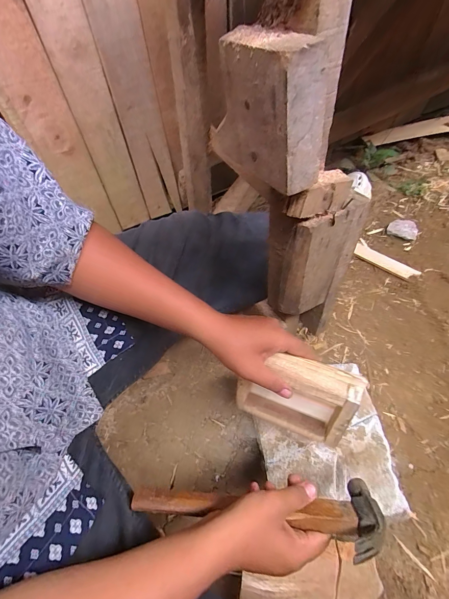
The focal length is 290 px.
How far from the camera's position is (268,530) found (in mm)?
286

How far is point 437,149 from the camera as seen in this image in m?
1.080

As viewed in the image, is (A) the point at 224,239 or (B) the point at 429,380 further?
(B) the point at 429,380

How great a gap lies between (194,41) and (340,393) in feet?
1.755

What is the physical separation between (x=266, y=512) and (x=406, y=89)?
1.157 m

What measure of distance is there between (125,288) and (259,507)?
275 mm

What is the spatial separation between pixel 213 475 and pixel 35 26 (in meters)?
0.811

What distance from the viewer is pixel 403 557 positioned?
1.494 ft

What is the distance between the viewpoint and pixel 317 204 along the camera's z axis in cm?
34.5

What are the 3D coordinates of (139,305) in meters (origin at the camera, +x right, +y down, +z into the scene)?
(-0.104, 0.008, 0.361)

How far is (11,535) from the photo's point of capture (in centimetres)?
26.6

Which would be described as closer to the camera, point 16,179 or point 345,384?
point 16,179

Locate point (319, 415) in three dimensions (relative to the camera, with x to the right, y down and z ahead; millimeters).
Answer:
(143, 174, 442)

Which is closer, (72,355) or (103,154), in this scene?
(72,355)

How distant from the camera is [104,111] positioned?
24.44 inches

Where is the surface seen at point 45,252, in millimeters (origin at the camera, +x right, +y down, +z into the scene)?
(-178, -46, 293)

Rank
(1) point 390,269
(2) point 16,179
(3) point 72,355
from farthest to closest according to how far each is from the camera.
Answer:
(1) point 390,269, (3) point 72,355, (2) point 16,179

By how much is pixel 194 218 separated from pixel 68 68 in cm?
35.9

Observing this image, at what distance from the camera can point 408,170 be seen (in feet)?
3.308

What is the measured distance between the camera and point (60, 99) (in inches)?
21.98

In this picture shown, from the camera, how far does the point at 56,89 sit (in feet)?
1.789

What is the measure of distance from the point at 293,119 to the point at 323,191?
4.05 inches

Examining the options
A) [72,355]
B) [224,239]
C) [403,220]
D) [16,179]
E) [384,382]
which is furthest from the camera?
[403,220]
